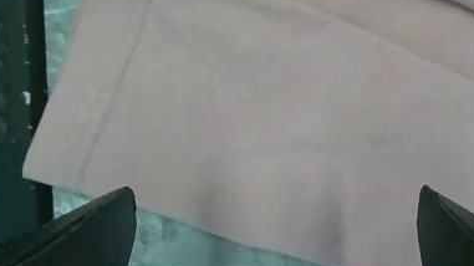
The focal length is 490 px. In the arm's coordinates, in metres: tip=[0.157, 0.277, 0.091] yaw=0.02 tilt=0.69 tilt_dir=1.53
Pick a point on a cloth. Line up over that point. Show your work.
Cloth: at (351, 30)
Spot straight below the gripper: (272, 147)
Gap right in the image ≈ 0.035 m
Gap up in the image ≈ 0.054 m
Image right, in the arm's axes = (cos(yaw), sin(yaw)) = (cos(0.02), sin(0.02)) = (1.000, 0.020)
Image up, in the arm's axes = (-sin(yaw), cos(yaw)) = (-0.020, 1.000)
Move = gap right × image right + gap up × image up = 0.035 × (1.000, 0.020) + 0.054 × (-0.020, 1.000) = (0.034, 0.055) m
New position = tip + move = (0.157, 0.277) + (0.034, 0.055) = (0.191, 0.332) m
Length of the move = √(0.034² + 0.055²) = 0.065 m
Lined up already (within 0.02 m)? 0.065 ≥ 0.02, so no
